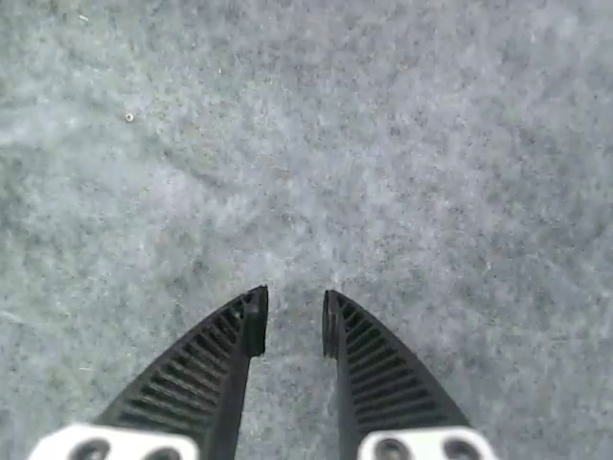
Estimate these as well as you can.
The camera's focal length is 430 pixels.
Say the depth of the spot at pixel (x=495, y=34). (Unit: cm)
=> The camera is 17.0 centimeters from the spot at pixel (x=495, y=34).
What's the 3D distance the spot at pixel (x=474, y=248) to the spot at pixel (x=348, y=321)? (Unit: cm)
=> It comes to 6.5 centimeters.
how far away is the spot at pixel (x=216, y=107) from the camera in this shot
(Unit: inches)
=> I'd say 6.3 inches.
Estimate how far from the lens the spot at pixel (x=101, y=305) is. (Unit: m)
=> The depth is 0.147 meters.
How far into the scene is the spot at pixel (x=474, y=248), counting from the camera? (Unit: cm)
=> Roughly 15.5 centimeters from the viewpoint.
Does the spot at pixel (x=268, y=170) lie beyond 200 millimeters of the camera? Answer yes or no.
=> no
